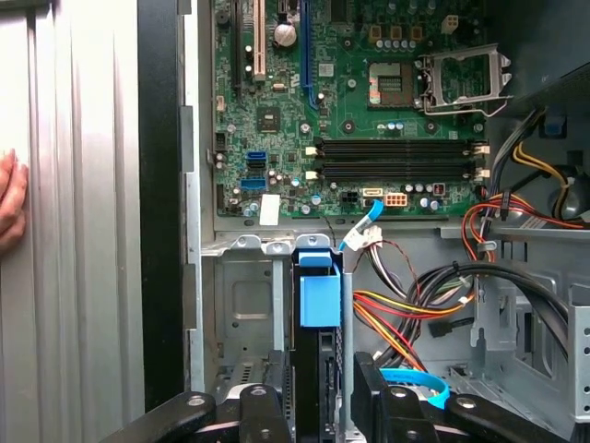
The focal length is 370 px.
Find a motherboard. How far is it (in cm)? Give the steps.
Location: (348, 99)
Edge pixels: (214, 108), (477, 108)
Apparent size = 477 − 214 = 263 px
Physical size ≈ 23.1 cm
Depth = focal length × physical size ÷ apparent size = 370 × 23.1 ÷ 263 = 32.5 cm
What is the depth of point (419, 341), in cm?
34.9
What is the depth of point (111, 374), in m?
0.34
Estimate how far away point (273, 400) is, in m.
0.10
